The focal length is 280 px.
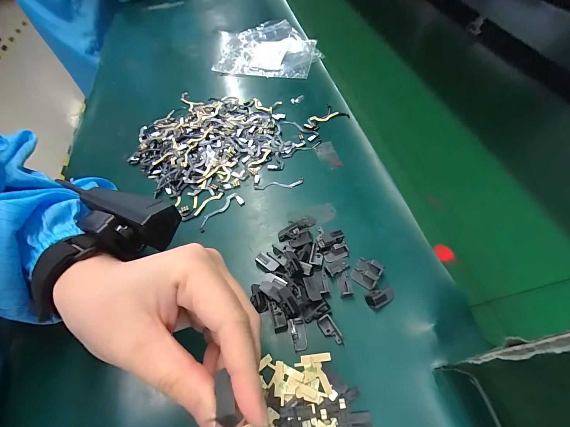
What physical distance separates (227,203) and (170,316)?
0.159 m

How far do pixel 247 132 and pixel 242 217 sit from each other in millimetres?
127

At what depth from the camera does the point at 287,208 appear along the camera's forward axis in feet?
0.917

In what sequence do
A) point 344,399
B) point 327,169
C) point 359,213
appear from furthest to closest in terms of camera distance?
point 327,169
point 359,213
point 344,399

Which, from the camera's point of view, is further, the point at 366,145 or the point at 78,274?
the point at 366,145

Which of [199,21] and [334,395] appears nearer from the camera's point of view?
[334,395]

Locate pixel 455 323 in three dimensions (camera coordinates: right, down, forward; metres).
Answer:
(0.128, 0.082, 0.205)

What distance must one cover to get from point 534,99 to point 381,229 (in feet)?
2.153

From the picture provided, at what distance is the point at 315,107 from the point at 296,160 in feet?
0.358

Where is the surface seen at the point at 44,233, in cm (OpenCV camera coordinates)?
(-16.7, 1.4, 19.2)

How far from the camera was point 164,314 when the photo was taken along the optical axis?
13.8 centimetres

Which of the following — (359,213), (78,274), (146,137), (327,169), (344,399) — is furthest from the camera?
(146,137)

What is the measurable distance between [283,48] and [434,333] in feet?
1.482

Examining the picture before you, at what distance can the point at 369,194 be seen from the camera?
27.9 centimetres

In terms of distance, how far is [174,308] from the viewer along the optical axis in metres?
0.141

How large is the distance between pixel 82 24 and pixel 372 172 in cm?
91.0

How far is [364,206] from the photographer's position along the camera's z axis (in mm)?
271

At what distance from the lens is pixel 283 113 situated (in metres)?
0.363

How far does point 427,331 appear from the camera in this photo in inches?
8.09

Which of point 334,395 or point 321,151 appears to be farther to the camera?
point 321,151

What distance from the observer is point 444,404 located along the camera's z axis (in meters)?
0.180

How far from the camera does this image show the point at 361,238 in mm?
251

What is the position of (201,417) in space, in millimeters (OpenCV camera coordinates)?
(-37, 89, 120)
